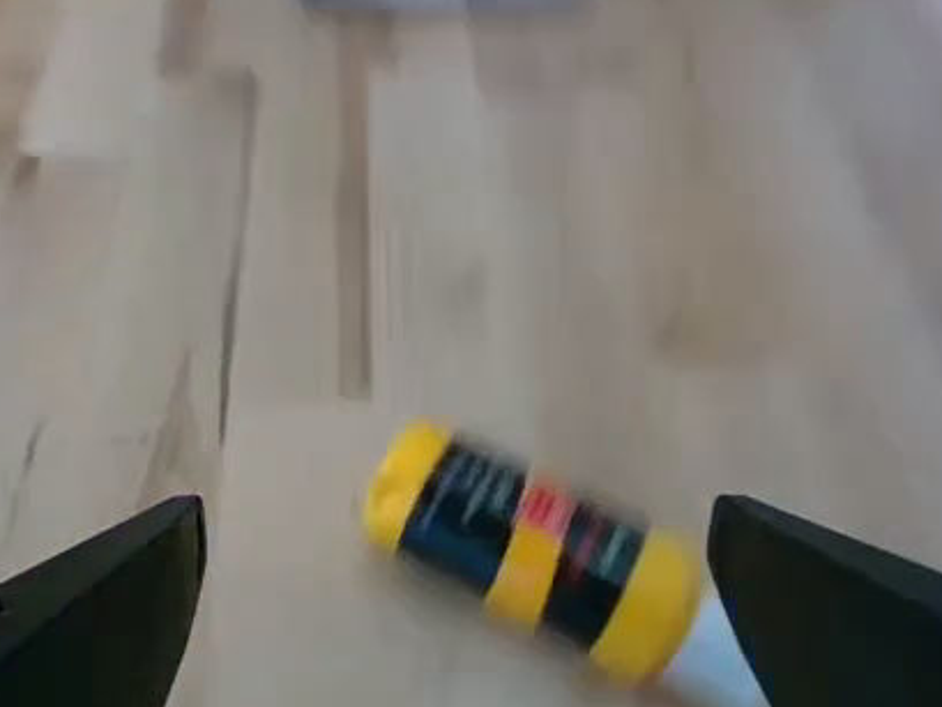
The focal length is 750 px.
Need to know: does aligning with the bottle at (549, 546) require a leftward move of the jaws? no
would 10 cm of forward travel leave the gripper short of the bottle at (549, 546) no
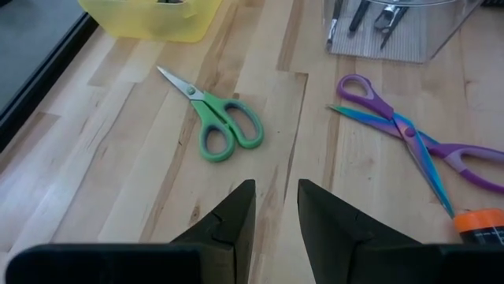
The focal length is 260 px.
Need to know: does aligning with the green scissors at (224, 119) require a leftward move of the jaws? yes
would 46 cm of forward travel leave the gripper short of the green scissors at (224, 119) no
